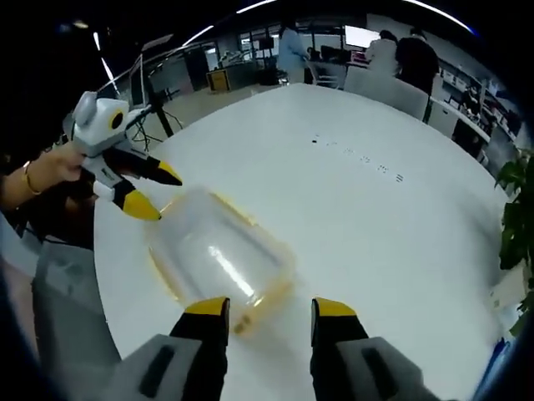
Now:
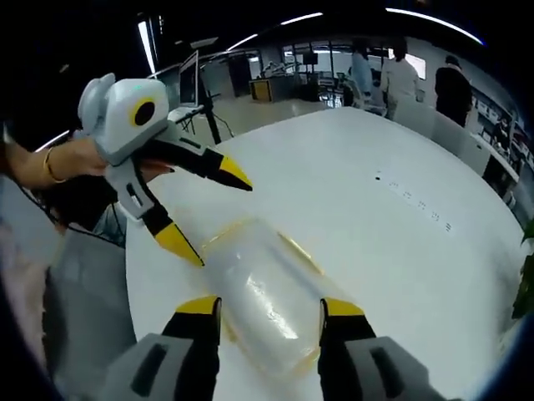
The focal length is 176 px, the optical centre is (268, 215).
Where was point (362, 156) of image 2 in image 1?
[303, 124]
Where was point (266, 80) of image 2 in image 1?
[223, 70]
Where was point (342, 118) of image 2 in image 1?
[289, 94]
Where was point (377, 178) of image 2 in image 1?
[314, 141]
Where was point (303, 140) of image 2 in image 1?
[246, 120]
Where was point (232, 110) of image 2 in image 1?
[190, 104]
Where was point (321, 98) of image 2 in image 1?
[281, 81]
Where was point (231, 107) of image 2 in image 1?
[189, 101]
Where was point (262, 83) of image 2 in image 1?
[219, 73]
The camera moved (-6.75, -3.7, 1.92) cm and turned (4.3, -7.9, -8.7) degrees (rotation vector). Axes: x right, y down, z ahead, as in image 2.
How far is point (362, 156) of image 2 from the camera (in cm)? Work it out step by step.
Same point in image 1: (303, 124)
Lens distortion: too large to triangulate
Depth by eye ≈ 42.6 cm
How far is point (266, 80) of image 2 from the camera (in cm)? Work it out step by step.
Same point in image 1: (223, 70)
Lens distortion: too large to triangulate
Depth by eye ≈ 353.5 cm
